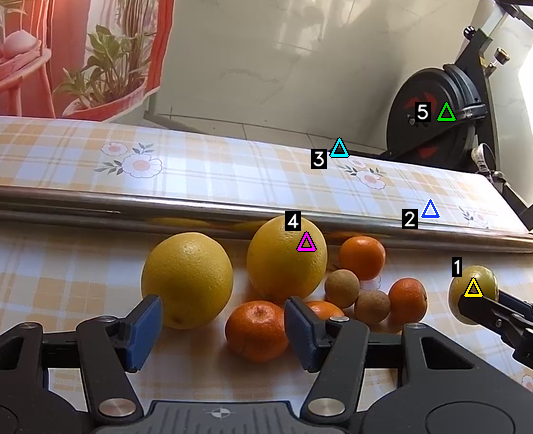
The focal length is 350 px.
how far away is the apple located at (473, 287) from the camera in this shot 9.2 inches.
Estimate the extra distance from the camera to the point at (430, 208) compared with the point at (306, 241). 7.3 inches.
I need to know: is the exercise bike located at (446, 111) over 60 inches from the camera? No.
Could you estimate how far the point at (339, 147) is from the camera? 61.4 inches.
